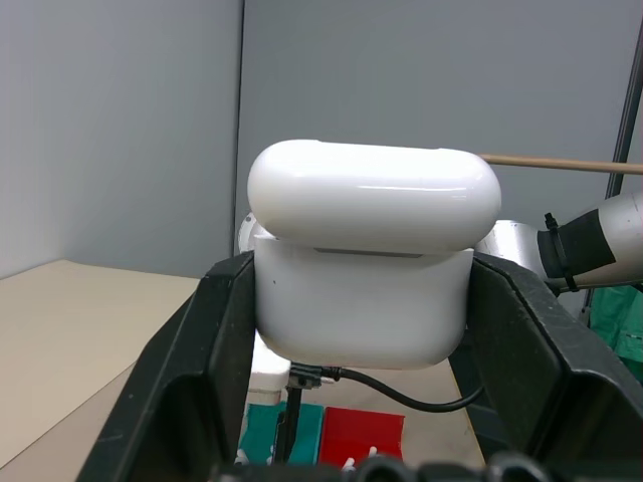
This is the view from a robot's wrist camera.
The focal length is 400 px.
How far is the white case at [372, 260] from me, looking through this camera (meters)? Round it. 0.09
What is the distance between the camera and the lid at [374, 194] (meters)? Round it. 0.07
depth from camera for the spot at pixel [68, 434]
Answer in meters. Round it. 0.32
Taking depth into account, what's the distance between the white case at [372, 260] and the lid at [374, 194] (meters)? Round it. 0.02
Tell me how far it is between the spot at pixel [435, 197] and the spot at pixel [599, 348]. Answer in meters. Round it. 0.04
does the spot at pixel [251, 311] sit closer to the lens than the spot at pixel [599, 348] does No.
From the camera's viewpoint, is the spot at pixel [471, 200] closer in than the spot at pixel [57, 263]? Yes.
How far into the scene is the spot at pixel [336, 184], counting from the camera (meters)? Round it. 0.07
